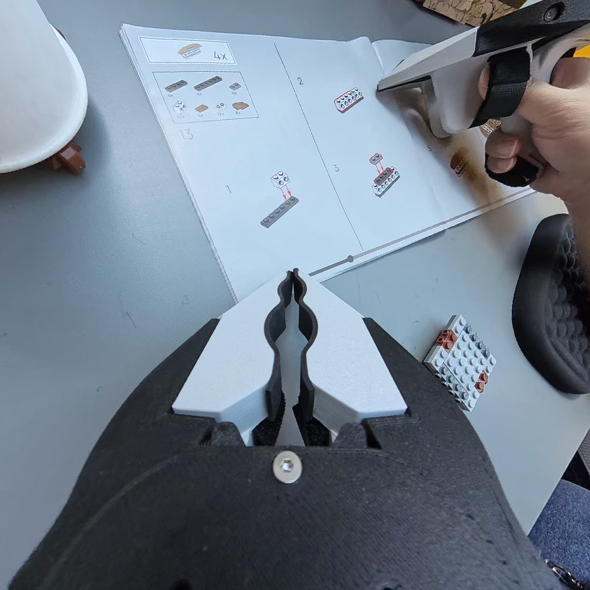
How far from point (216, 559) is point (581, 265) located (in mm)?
376

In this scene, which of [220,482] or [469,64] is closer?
[220,482]

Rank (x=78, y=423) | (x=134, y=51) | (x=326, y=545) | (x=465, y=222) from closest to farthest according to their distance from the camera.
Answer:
1. (x=326, y=545)
2. (x=78, y=423)
3. (x=134, y=51)
4. (x=465, y=222)

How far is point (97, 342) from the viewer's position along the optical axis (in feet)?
0.379

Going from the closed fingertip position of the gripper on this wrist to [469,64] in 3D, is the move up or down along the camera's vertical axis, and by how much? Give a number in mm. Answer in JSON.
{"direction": "up", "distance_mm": 153}

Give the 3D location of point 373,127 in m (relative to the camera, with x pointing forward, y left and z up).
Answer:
(0.199, -0.063, 0.135)

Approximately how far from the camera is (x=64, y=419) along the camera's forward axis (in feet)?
0.351

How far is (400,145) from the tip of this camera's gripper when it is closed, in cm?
15.2

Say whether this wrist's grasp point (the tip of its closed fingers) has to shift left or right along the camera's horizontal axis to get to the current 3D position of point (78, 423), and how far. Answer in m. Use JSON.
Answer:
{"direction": "left", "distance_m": 0.094}

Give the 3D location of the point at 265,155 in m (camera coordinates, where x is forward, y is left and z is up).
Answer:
(0.163, 0.020, 0.091)

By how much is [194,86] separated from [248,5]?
8.6cm

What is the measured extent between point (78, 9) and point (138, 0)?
34 mm

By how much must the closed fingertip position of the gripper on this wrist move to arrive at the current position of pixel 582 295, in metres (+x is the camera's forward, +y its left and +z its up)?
(0.096, -0.290, -0.015)

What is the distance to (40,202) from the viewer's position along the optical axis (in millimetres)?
116

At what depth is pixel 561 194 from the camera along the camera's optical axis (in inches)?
8.48

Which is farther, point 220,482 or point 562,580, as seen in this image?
point 562,580

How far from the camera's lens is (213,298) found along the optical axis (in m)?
0.138

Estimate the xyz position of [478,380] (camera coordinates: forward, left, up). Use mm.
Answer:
(181, -134, -63)

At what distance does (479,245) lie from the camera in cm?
23.0

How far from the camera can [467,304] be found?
21.2 centimetres

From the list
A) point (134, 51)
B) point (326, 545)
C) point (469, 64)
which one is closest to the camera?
point (326, 545)

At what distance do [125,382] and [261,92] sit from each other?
0.196 meters

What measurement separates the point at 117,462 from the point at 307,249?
137 mm

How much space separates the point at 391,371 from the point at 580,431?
1.055 feet

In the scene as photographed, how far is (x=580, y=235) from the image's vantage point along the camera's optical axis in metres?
0.226

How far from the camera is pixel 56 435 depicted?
0.345 feet

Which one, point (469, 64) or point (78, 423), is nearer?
point (78, 423)
